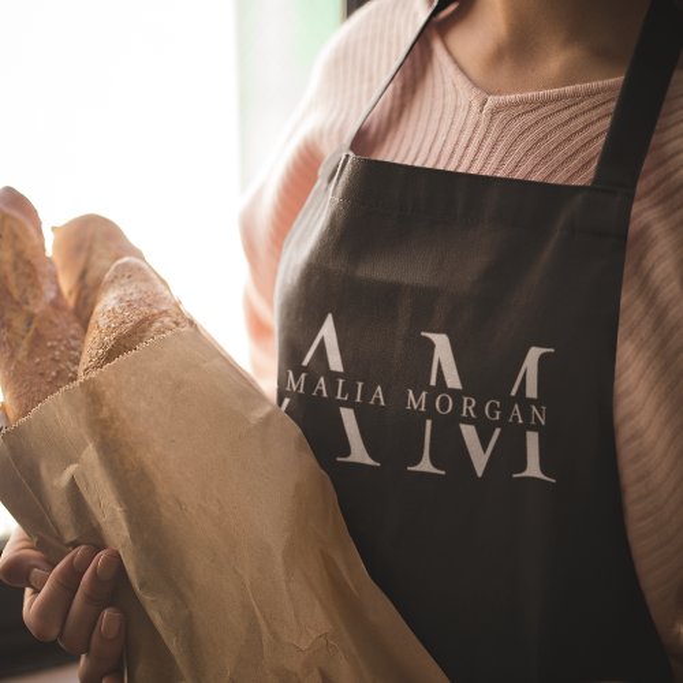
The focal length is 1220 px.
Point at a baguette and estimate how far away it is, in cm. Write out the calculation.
Pixel: (129, 313)
Endpoints: (79, 376), (159, 277)
Size in pixels = sqrt((159 - 79)^2 + (376 - 277)^2) = 127 px
Physical size: about 8.5 cm
Depth = focal length * physical size / size in pixels = 1220 * 8.5 / 127 = 81.7 cm
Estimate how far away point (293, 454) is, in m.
0.794
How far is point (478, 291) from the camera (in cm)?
79.8
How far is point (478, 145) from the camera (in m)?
0.847
